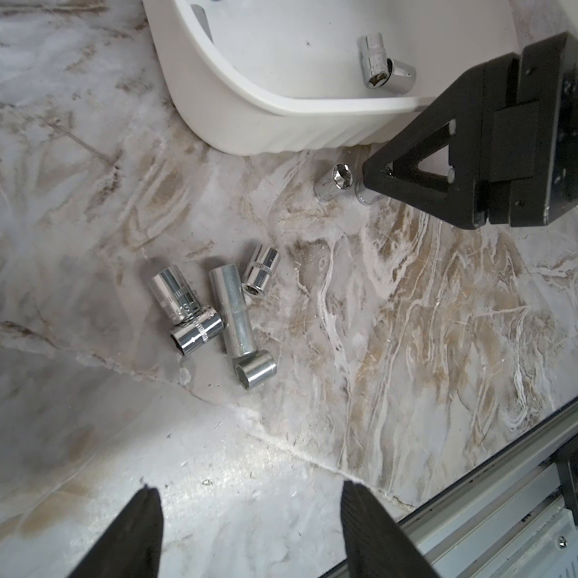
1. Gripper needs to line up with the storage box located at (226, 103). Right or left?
left
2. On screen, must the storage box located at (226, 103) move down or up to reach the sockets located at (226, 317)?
down
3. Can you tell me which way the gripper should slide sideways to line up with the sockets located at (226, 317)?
left
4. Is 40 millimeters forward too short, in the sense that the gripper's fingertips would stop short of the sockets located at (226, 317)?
Yes.
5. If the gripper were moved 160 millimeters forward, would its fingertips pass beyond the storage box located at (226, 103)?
Yes.
